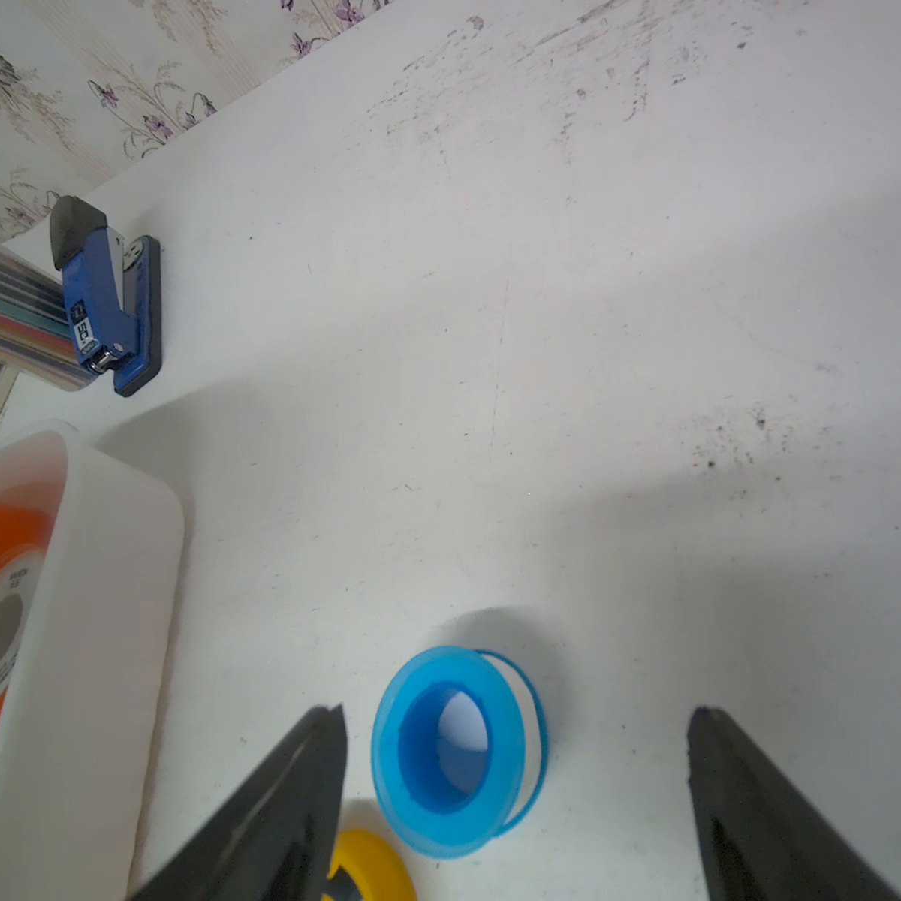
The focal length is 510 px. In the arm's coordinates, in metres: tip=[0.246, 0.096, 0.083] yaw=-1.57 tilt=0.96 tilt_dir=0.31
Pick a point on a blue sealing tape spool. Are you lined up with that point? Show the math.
Blue sealing tape spool: pixel (442, 793)
Going straight down, the gripper lands at: (605, 720)
Gap right in the image ≈ -0.053 m
Gap up in the image ≈ -0.021 m
Image right, in the arm's axes = (cos(yaw), sin(yaw)) = (cos(-1.57), sin(-1.57)) = (0.001, -1.000)
Image up, in the arm's axes = (-sin(yaw), cos(yaw)) = (1.000, 0.001)
Move = gap right × image right + gap up × image up = -0.053 × (0.001, -1.000) + (-0.021) × (1.000, 0.001) = (-0.021, 0.053) m
Goal = tip + move = (0.246, 0.096) + (-0.021, 0.053) = (0.225, 0.149) m
Length of the move = √((-0.021)² + 0.053²) = 0.057 m
Lined up (within 0.02 m)? 0.057 ≥ 0.02, so no
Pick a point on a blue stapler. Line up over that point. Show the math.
Blue stapler: pixel (112, 270)
Going straight down, the gripper lands at: (605, 720)
Gap right in the image ≈ -0.336 m
Gap up in the image ≈ 0.265 m
Image right, in the arm's axes = (cos(yaw), sin(yaw)) = (cos(-1.57), sin(-1.57)) = (0.001, -1.000)
Image up, in the arm's axes = (-sin(yaw), cos(yaw)) = (1.000, 0.001)
Move = gap right × image right + gap up × image up = -0.336 × (0.001, -1.000) + 0.265 × (1.000, 0.001) = (0.265, 0.336) m
Goal = tip + move = (0.246, 0.096) + (0.265, 0.336) = (0.511, 0.432) m
Length of the move = √(0.265² + 0.336²) = 0.428 m
Already lined up (within 0.02 m)? 0.428 ≥ 0.02, so no
